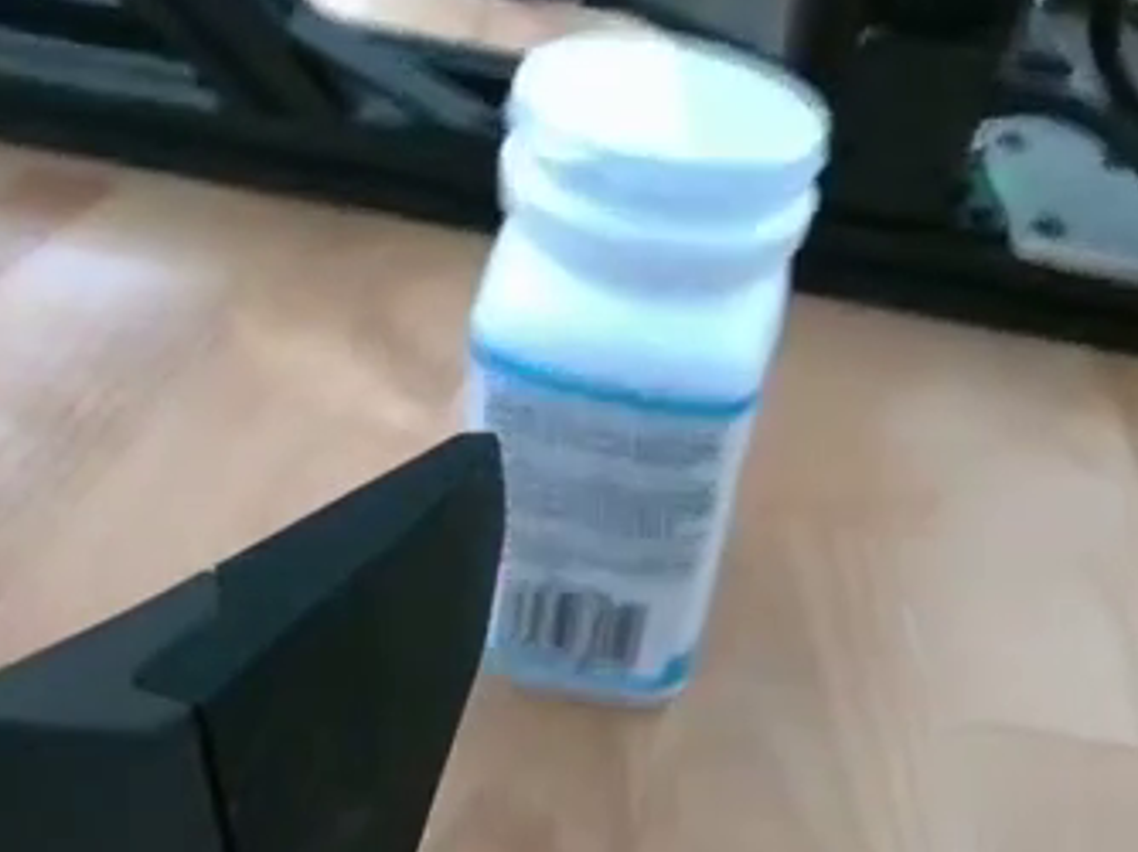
**How long is the white medicine bottle at (632, 362), measured along its longest visible side? Report lengths in millimetres.**
About 89 mm, I think.

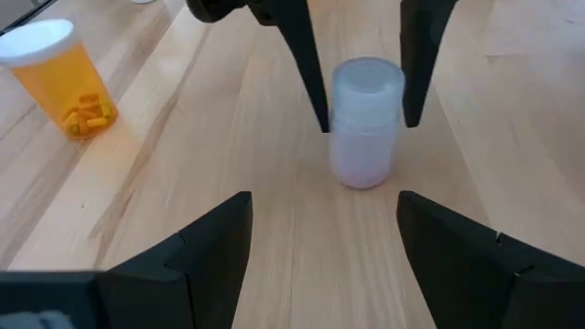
**How long is the small translucent white medicine bottle at (363, 124), measured along its longest visible side? Report lengths in millimetres.**
About 67 mm, I think.

